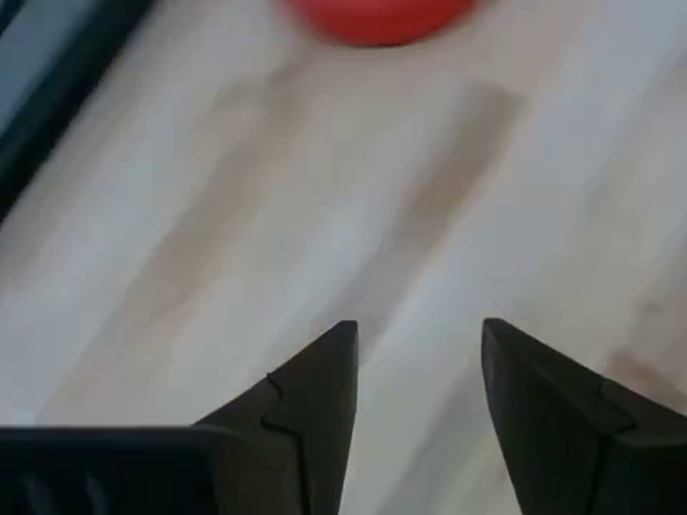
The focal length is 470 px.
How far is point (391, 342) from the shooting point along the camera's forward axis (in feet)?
0.726

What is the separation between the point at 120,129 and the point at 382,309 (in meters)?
0.188

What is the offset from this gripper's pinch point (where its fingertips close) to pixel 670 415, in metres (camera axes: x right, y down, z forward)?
(0.025, 0.001, -0.050)

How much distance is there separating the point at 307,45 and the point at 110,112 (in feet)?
0.406

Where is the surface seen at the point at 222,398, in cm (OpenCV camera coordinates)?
(-6.0, 7.0, 23.6)

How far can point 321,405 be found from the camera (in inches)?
2.74

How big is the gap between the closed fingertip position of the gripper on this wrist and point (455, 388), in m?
0.114

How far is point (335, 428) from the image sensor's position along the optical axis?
0.266 feet

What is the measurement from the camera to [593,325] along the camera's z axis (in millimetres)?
201

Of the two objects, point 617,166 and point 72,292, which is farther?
point 72,292

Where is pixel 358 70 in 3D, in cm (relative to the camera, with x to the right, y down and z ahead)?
(0.9, -10.2, 25.3)

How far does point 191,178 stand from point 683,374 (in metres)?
0.262

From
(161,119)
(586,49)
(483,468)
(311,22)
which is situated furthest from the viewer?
(161,119)

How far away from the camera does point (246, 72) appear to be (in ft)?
0.882

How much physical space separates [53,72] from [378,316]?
23.6 cm

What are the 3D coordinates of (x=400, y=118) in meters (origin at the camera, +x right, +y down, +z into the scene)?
(0.030, -0.073, 0.242)

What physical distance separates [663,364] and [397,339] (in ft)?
0.389

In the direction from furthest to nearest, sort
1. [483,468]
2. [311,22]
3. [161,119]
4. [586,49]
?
1. [161,119]
2. [311,22]
3. [586,49]
4. [483,468]

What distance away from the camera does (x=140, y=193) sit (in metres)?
0.270

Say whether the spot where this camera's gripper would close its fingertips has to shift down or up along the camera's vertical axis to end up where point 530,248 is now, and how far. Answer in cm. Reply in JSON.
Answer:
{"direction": "up", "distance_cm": 2.5}

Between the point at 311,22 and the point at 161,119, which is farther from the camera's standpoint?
the point at 161,119

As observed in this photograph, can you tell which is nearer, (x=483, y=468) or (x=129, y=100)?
(x=483, y=468)

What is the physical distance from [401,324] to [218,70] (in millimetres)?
179

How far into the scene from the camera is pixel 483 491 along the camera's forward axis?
199 millimetres

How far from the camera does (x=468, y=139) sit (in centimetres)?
23.1

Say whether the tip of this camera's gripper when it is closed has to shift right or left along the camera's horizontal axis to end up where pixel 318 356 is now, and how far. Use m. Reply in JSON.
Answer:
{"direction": "left", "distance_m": 0.024}

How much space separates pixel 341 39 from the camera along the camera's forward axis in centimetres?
25.3
